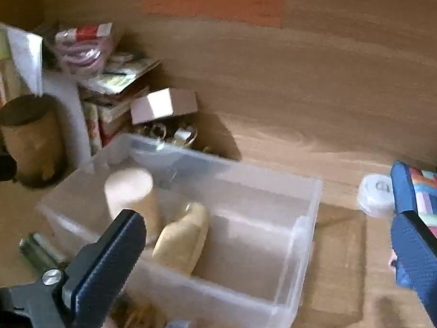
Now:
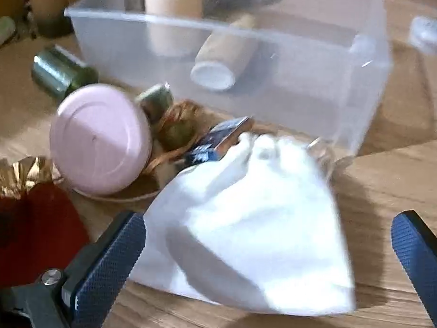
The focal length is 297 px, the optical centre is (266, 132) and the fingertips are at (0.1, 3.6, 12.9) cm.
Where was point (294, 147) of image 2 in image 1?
out of view
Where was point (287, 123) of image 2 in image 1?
[227, 320]
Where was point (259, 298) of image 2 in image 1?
out of view
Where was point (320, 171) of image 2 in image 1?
out of view
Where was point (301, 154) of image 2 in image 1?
out of view
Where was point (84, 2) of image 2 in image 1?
[54, 195]
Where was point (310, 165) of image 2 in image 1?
out of view
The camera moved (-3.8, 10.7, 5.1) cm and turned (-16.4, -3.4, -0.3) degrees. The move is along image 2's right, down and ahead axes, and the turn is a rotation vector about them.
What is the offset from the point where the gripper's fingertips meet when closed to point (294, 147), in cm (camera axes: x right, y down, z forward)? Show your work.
Same point in image 1: out of view, so can't triangulate
Depth ≈ 14.8 cm
Right of the camera = (x - centre x) × depth / focal length = (294 - 266) × 14.8 / 297 = 1.4 cm
Down from the camera = (y - centre y) × depth / focal length = (147 - 132) × 14.8 / 297 = 0.7 cm
From the fingertips = (right, down, depth) - fingertips = (1.4, 0.7, 14.8) - (0.1, 3.6, 12.9) = (1.3, -2.9, 1.9) cm
Is that point where the fingertips would close? no
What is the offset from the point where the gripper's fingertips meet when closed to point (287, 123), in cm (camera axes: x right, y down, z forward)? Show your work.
Same point in image 1: (227, 320)
Lens distortion: too large to triangulate
Depth ≈ 21.1 cm
Right of the camera = (x - centre x) × depth / focal length = (287 - 266) × 21.1 / 297 = 1.5 cm
Down from the camera = (y - centre y) × depth / focal length = (123 - 132) × 21.1 / 297 = -0.6 cm
From the fingertips = (right, down, depth) - fingertips = (1.5, -0.6, 21.1) - (0.1, 3.6, 12.9) = (1.4, -4.2, 8.2) cm
Is that point where the fingertips would close? no
